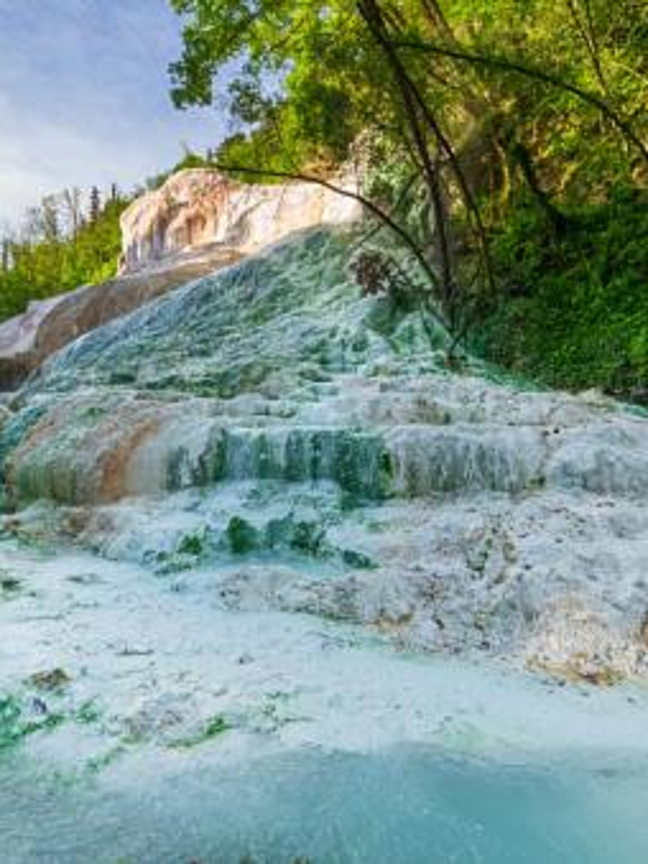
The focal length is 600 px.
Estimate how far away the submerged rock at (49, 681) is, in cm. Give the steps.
Edges: (28, 680), (71, 680)
Physical span: about 15.6 cm
Span in pixels = 71 - 28 = 43 px
Distance from the camera = focal length * physical span / span in pixels = 600 * 15.6 / 43 = 217.7 cm
